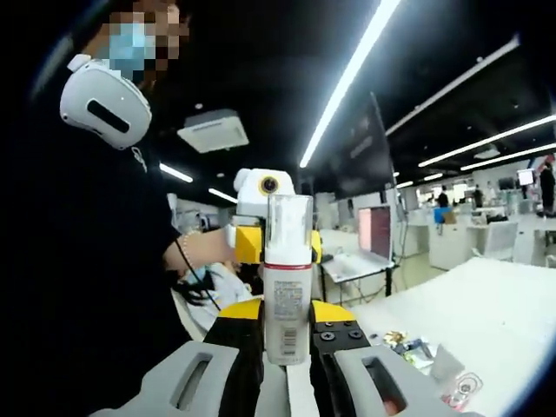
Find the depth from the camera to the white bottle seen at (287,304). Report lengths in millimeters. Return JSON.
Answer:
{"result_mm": 100}
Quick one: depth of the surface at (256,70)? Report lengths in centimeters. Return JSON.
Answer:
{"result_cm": 170.9}
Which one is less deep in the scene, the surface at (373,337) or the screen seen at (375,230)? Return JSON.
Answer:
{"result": "surface at (373,337)"}
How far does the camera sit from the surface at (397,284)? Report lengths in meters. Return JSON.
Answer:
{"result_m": 2.219}
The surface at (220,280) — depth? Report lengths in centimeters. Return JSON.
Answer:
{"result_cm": 88.2}
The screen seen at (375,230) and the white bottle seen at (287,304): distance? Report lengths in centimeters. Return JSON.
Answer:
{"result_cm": 78.0}
